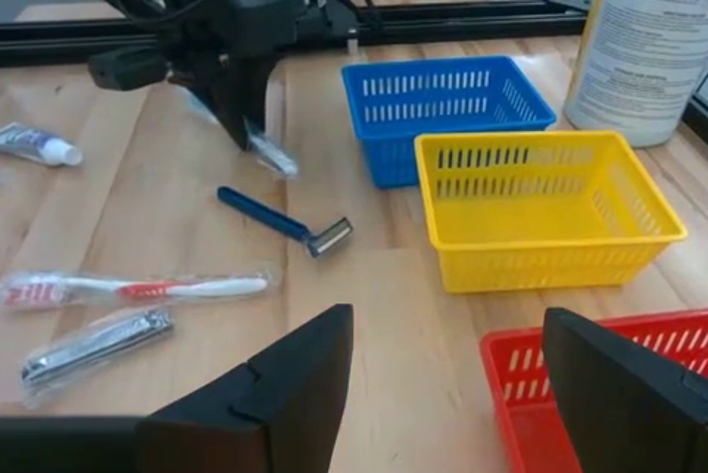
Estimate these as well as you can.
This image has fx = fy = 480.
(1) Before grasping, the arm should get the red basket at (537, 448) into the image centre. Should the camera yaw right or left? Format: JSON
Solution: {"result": "right"}
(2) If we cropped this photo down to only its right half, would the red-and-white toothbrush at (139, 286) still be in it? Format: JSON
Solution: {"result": "no"}
